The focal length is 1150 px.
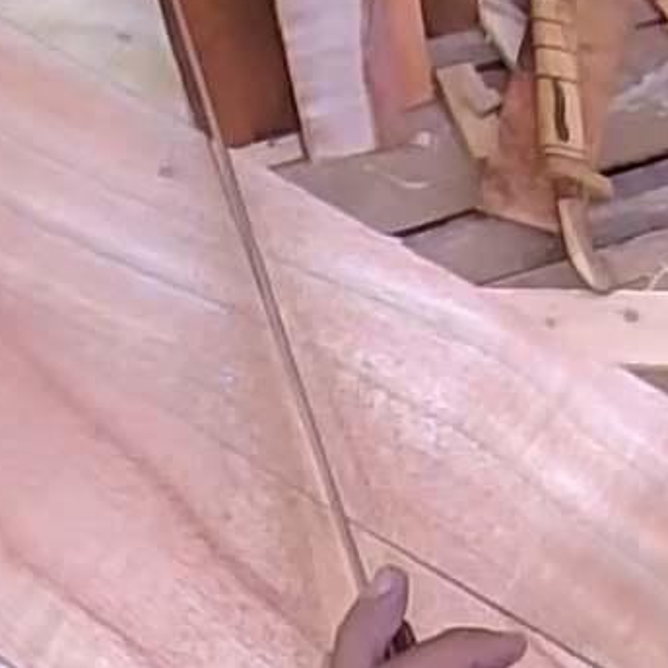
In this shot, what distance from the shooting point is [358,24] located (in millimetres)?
1329

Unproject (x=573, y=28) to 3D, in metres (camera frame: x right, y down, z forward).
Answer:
(0.310, -0.387, 1.522)

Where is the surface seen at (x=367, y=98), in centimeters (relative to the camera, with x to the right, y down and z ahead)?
(4.3, -27.4, 140.9)

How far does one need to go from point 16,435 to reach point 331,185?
1015 millimetres

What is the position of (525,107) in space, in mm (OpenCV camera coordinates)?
(238, -274, 1453)

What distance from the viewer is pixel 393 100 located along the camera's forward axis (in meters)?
1.444

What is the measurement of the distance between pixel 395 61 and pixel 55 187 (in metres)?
0.937

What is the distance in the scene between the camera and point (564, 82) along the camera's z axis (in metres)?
1.475

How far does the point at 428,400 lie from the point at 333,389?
41 millimetres

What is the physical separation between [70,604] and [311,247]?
186 millimetres

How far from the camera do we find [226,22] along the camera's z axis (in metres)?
1.326

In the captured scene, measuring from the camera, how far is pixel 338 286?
512 millimetres

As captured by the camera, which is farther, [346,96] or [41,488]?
[346,96]

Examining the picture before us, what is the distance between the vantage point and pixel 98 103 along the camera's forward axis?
551 mm

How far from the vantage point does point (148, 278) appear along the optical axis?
511 mm

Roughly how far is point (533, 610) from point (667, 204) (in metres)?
1.073

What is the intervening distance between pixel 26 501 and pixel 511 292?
0.968 m

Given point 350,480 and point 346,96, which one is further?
point 346,96

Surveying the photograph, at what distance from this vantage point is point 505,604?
17.57 inches

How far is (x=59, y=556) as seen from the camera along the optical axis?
457mm
